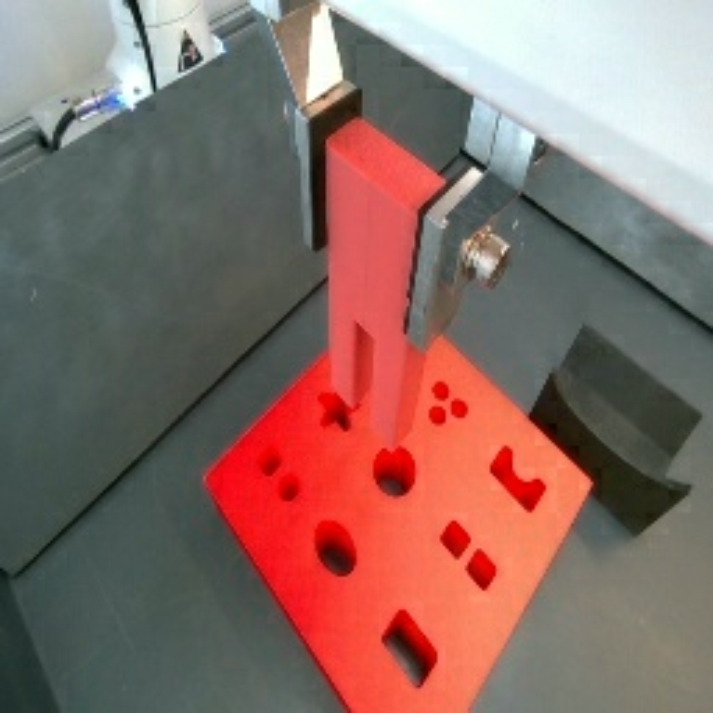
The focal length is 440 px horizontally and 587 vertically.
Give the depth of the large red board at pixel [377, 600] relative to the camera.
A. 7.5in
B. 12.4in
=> B.
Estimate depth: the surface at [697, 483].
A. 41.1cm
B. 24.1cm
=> A.
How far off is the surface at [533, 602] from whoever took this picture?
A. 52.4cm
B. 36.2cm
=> B.
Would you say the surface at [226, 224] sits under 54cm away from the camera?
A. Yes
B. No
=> A.
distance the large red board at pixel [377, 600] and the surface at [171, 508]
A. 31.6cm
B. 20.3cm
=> B.
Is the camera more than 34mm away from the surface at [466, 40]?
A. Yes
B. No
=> A.
